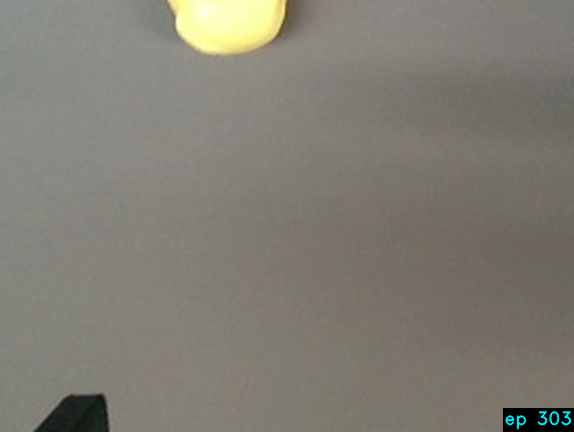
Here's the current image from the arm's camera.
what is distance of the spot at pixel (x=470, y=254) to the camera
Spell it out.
forty-seven centimetres
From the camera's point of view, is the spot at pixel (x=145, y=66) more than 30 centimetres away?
yes
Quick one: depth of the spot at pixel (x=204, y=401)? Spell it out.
fifty-three centimetres
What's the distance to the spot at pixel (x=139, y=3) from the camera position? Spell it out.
forty-two centimetres
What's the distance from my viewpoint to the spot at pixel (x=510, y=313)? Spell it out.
forty-nine centimetres
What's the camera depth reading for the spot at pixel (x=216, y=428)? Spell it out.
fifty-four centimetres
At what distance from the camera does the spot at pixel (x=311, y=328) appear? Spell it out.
fifty centimetres
